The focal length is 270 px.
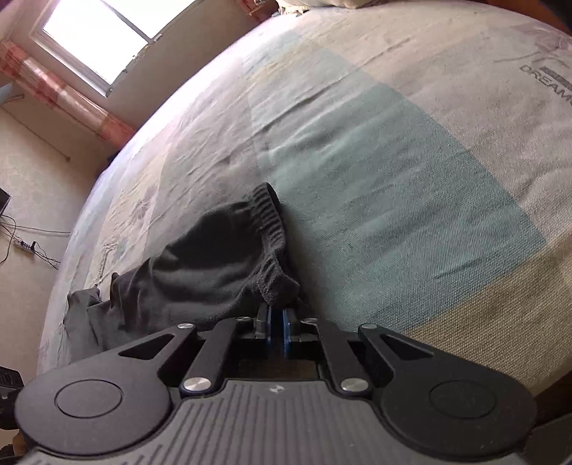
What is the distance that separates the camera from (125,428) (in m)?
0.04

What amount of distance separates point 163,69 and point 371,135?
2613mm

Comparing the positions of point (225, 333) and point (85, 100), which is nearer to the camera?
point (225, 333)

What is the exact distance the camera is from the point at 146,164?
680mm

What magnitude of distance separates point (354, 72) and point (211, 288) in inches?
12.12

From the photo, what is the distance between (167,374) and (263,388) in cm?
2.8

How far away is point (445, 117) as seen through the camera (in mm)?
166

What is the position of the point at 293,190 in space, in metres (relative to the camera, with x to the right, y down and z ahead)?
(0.014, -0.050, 0.238)

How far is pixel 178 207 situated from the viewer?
0.38 meters

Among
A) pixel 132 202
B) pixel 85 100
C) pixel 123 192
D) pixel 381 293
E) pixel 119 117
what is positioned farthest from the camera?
pixel 119 117

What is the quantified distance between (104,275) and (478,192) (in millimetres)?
629

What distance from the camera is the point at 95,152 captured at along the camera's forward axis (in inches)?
91.12

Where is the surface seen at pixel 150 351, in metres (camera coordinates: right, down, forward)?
(-0.040, 0.033, 0.072)

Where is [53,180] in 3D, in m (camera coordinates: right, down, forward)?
(-2.174, -0.641, 1.841)

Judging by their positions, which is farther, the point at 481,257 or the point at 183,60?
the point at 183,60

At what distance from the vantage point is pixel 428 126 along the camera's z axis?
6.86 inches

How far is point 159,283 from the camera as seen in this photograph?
0.25 meters

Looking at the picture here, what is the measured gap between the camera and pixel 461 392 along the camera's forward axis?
0.05 metres

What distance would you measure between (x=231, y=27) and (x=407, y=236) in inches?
100.48

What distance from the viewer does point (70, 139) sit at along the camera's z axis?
203.6 centimetres

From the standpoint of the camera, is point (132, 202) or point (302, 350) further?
point (132, 202)

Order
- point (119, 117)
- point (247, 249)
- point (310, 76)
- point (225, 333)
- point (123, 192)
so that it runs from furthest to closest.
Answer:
point (119, 117), point (123, 192), point (310, 76), point (247, 249), point (225, 333)

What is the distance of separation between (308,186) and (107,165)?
3.00 meters
